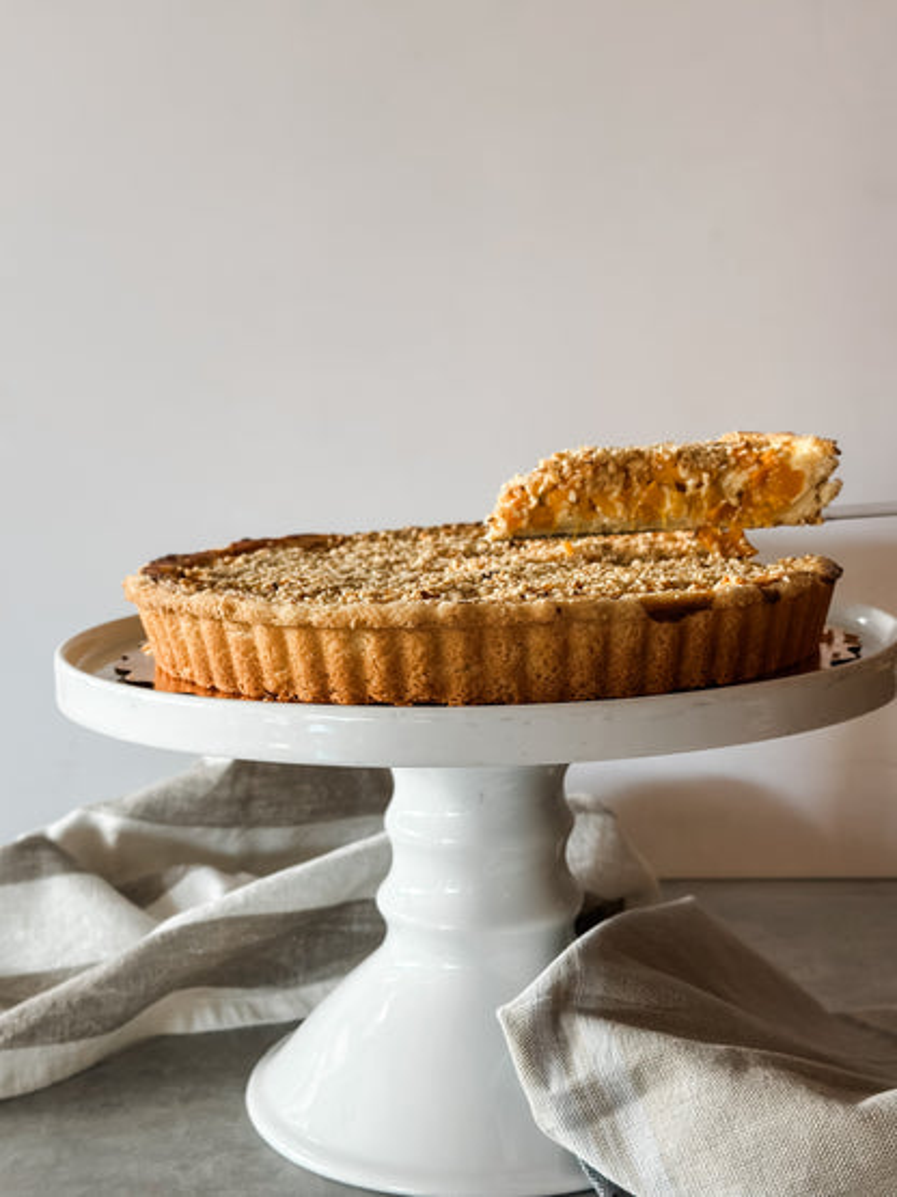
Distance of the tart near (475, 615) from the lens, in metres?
0.86 m
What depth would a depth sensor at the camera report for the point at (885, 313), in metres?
1.21 m
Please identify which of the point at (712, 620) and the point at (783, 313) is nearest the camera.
the point at (712, 620)
